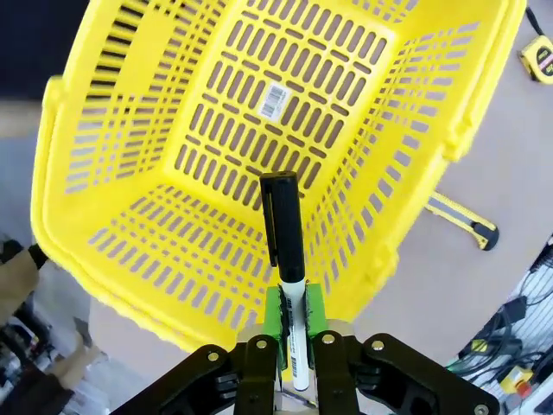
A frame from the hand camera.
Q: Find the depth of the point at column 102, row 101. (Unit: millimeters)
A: 218 millimeters
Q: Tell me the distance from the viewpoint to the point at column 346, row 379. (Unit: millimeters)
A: 80 millimeters
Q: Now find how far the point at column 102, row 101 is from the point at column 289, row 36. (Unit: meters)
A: 0.206 meters
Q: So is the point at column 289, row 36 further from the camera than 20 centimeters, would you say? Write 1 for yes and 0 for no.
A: 1
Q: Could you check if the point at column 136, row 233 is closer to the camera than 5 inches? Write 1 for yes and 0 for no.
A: 0
